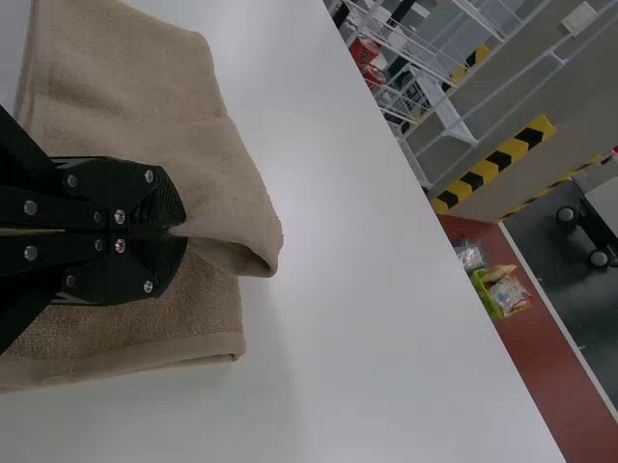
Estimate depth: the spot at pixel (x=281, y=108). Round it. about 21 in
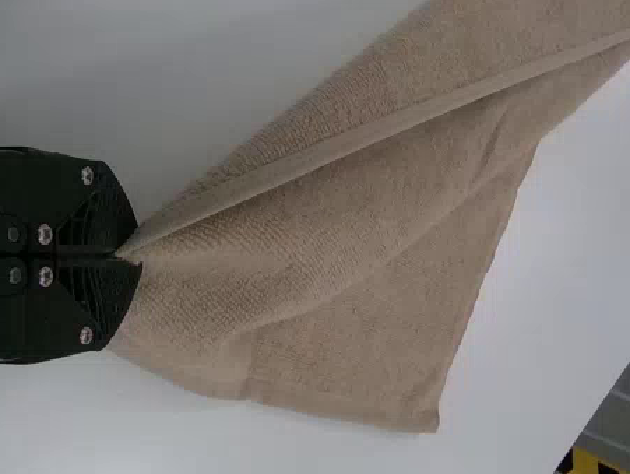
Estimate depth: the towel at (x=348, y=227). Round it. about 12 in
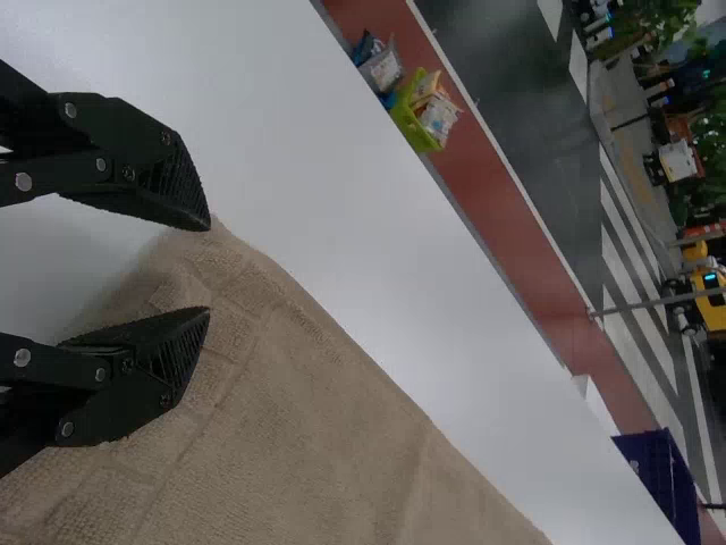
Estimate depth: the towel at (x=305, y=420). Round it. about 10 in
